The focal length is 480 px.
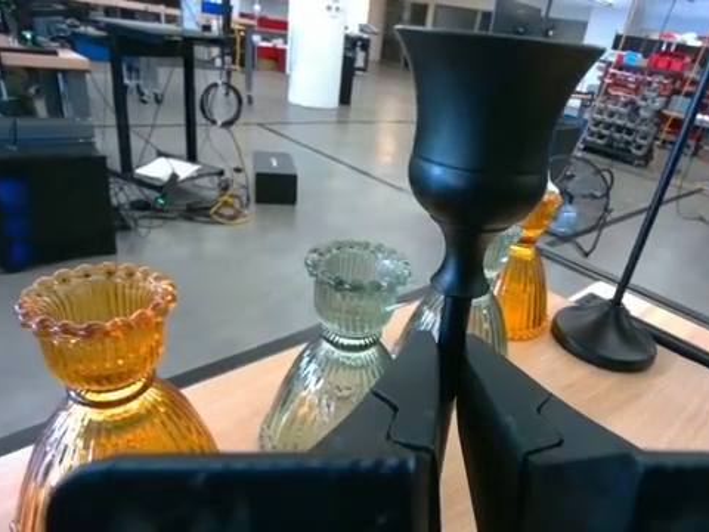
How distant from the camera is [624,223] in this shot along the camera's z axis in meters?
3.655

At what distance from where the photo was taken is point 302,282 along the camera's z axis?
2.296m

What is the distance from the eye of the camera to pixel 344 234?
283.6 cm

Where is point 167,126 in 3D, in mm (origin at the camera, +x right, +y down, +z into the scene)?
(-1491, -1124, 4014)

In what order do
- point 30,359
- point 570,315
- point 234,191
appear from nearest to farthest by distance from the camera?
point 570,315 → point 30,359 → point 234,191

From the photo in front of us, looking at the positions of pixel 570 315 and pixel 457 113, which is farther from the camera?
pixel 570 315

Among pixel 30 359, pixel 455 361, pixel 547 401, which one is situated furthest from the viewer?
pixel 30 359

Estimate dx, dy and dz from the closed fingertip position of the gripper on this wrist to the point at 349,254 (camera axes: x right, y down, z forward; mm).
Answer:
(-23, -24, 75)

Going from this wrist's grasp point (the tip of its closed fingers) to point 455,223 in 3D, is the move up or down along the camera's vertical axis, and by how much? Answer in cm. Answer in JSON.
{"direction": "up", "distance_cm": 2.8}

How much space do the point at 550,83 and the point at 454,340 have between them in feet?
0.167

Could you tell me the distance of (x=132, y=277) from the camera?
147 mm

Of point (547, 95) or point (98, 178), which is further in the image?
point (98, 178)

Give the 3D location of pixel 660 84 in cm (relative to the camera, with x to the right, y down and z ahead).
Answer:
(343.1, -203.3, 501.5)

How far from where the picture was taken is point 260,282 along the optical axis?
2.262 metres

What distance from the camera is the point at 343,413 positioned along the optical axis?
0.613ft

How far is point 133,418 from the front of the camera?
0.150 meters

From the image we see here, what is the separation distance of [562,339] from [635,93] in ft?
19.890

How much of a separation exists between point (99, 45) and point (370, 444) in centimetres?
316.4

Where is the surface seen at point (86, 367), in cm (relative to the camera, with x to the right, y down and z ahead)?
(-6.9, 2.6, 13.1)

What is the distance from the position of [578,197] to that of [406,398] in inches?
150.70

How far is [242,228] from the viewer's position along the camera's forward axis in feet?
9.097

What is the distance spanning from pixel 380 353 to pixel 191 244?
2.501 meters

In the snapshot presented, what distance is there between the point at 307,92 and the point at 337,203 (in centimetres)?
292.8

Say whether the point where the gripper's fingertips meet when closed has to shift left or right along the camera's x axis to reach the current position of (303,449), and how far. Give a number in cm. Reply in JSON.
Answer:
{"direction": "left", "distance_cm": 4.1}

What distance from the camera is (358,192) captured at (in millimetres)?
3535

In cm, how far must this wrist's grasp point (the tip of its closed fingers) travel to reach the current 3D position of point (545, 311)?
25.1

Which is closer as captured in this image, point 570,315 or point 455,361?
point 455,361
